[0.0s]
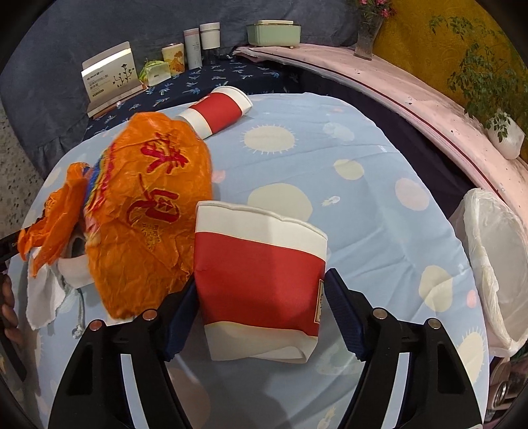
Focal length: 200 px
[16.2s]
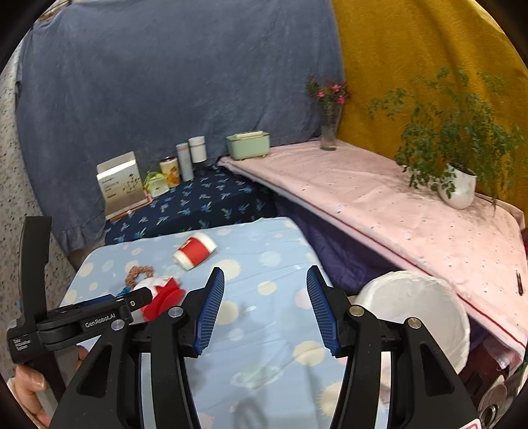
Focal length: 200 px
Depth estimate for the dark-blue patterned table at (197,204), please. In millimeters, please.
748 mm
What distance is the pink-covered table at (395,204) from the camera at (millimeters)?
530 mm
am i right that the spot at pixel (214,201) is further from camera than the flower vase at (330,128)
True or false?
false
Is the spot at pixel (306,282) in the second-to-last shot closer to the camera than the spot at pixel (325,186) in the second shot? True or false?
true
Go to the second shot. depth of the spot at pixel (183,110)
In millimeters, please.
815 mm
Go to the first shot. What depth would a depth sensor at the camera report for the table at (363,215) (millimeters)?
166 mm
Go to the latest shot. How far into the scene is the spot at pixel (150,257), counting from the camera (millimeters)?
456 mm
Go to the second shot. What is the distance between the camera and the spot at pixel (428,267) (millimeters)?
315 mm
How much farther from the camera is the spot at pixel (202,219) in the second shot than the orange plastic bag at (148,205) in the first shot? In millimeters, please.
632 mm
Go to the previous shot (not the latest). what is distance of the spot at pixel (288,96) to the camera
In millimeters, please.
317 mm
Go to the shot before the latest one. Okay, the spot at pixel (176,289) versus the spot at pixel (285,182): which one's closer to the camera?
the spot at pixel (176,289)
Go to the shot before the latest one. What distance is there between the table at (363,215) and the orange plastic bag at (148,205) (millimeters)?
166 mm
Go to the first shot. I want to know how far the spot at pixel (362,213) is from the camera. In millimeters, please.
167 mm
